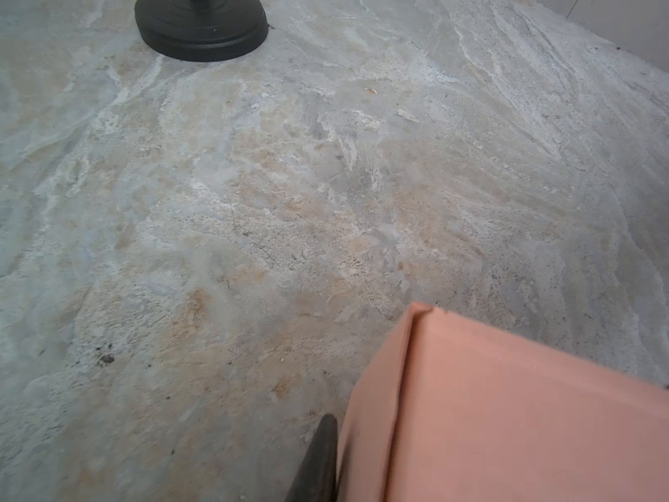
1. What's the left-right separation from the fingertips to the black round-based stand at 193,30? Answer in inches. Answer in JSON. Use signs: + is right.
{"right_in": -5.2}
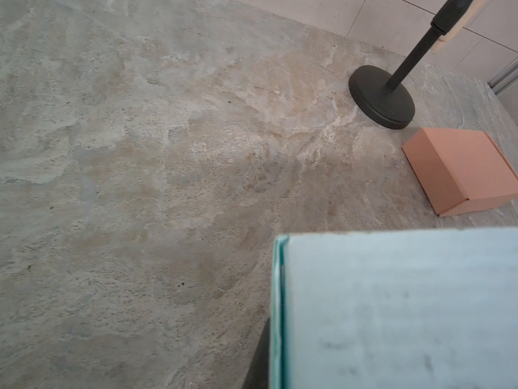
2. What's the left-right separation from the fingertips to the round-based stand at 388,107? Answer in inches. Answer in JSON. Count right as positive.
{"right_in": 6.1}
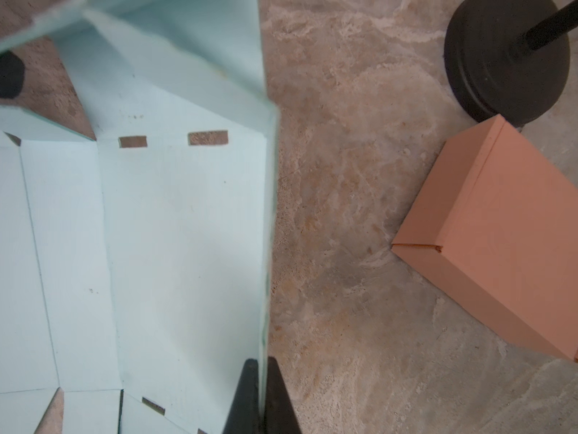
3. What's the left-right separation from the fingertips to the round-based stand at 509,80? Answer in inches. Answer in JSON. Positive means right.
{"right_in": 8.4}
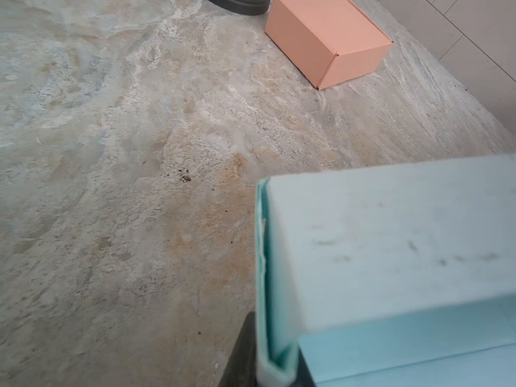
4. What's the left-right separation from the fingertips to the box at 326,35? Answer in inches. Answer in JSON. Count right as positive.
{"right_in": 2.8}
